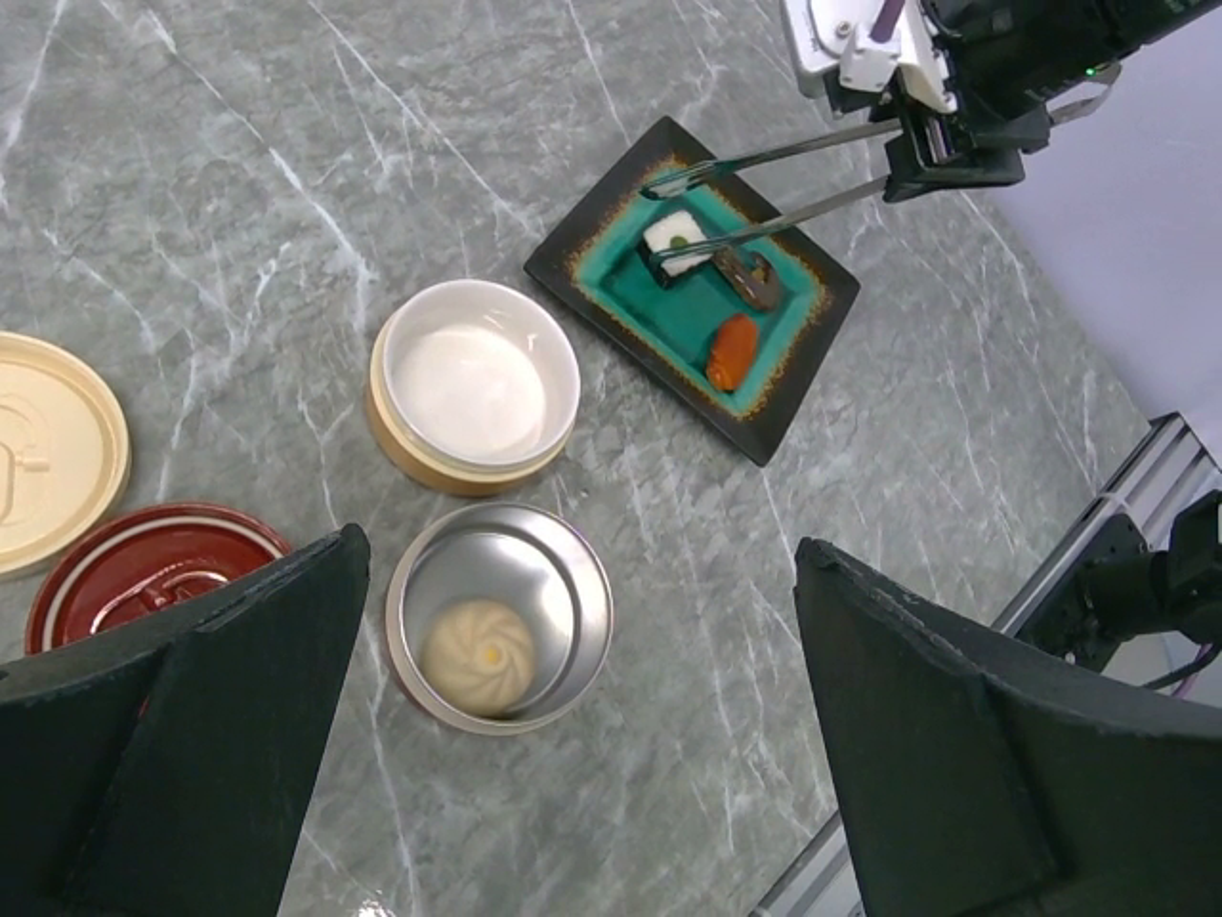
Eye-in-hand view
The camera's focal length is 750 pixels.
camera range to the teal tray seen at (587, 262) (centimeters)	50.4
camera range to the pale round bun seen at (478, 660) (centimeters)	36.4
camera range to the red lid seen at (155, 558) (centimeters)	35.3
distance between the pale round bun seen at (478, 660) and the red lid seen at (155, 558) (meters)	0.161
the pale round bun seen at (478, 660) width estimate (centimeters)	5.7
